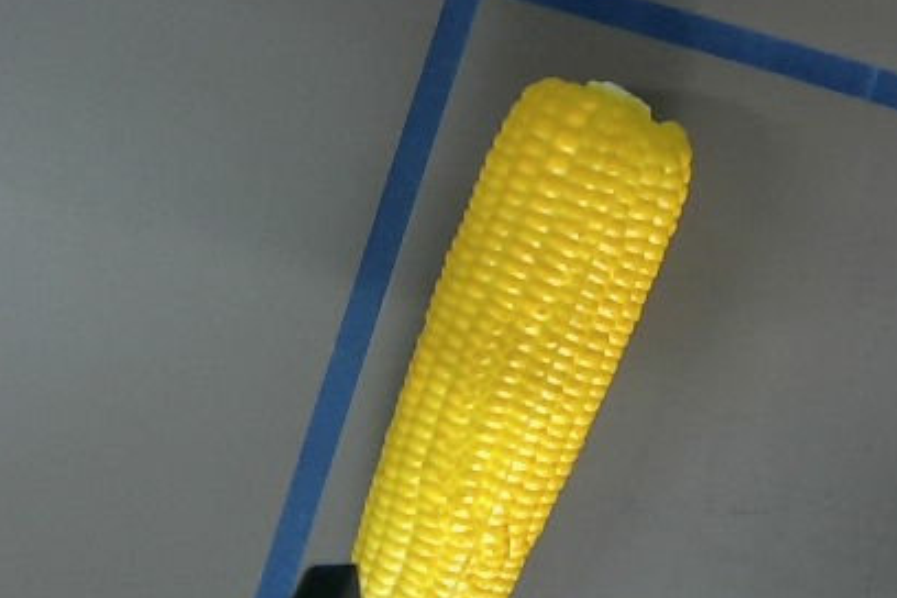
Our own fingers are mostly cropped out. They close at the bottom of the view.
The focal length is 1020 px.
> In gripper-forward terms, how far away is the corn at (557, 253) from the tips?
roughly 3.4 in
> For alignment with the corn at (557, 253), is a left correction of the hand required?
yes
